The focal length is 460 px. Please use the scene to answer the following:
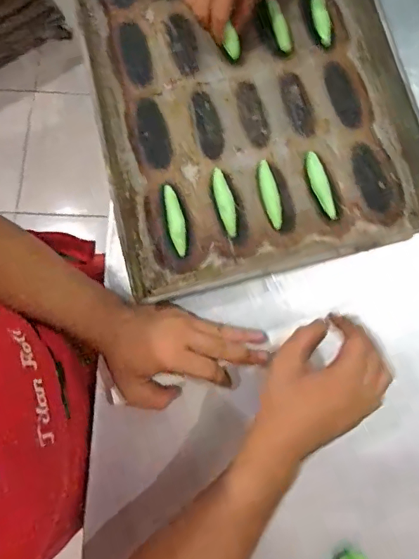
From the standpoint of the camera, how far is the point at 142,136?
540 millimetres

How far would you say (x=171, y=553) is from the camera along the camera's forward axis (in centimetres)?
40.1

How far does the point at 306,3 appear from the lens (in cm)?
53.4

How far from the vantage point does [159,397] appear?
1.645 feet

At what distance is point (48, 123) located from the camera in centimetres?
140.9

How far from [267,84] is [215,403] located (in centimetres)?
39.7

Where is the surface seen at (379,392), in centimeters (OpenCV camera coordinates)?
(15.3, 9.7, 42.8)

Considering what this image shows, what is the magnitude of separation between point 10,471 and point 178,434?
0.688ft

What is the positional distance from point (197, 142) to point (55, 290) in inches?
9.33

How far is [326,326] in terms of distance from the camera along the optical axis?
44.3cm

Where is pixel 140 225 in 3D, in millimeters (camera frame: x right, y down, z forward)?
(-81, -66, 537)

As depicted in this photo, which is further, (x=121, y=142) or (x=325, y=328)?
(x=121, y=142)

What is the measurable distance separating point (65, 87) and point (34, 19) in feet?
0.721

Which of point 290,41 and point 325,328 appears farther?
point 290,41

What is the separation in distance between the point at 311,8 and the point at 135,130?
0.277m

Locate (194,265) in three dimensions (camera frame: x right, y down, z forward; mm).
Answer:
(-17, -19, 538)

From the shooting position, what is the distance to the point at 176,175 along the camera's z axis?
0.541 metres

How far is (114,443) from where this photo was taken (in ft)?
1.732

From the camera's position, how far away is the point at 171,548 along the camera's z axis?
403mm

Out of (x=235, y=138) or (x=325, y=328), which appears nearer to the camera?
(x=325, y=328)

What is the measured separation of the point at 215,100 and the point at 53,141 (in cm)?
106.4
